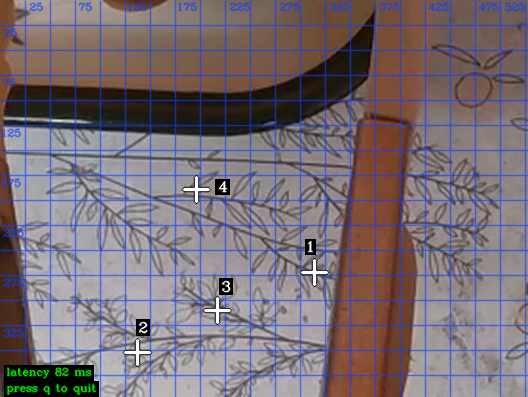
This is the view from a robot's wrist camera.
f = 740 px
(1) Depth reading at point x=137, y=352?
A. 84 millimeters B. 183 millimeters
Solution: B
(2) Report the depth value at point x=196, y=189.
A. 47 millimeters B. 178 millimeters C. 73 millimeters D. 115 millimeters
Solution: B
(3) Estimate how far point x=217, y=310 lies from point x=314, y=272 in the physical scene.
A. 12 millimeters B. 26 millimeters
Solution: B
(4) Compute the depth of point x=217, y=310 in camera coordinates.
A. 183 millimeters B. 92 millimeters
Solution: A
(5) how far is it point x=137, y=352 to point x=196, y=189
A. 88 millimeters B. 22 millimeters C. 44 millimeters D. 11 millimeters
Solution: C
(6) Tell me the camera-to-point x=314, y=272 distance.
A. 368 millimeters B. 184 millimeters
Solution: B
